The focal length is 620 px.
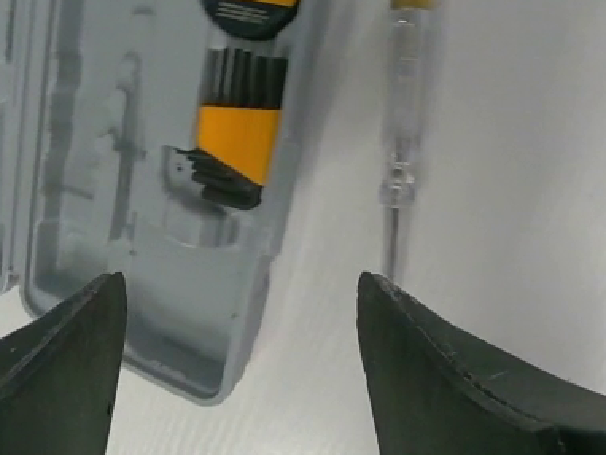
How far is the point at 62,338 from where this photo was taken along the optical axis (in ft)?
0.329

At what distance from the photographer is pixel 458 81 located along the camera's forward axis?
8.95 inches

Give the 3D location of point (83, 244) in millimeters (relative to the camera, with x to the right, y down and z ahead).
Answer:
(-105, 9, 298)

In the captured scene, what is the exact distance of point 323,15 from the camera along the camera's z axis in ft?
0.754

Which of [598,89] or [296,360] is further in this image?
[296,360]

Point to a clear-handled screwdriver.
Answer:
(404, 101)

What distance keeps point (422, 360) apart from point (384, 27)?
16.6cm

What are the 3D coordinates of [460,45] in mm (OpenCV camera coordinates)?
(55, -63, 225)

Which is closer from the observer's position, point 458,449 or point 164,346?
point 458,449

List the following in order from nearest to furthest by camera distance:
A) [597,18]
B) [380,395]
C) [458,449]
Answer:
[458,449] < [380,395] < [597,18]

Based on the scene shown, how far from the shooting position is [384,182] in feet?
0.782

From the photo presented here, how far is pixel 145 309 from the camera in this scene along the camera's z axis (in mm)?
290

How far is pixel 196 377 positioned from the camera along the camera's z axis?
272mm

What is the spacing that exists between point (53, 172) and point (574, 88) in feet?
0.720

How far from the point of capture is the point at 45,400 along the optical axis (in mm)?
88

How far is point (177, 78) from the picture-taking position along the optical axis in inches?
9.99

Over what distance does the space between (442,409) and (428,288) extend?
0.521 feet

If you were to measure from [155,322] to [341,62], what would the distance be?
0.143 m
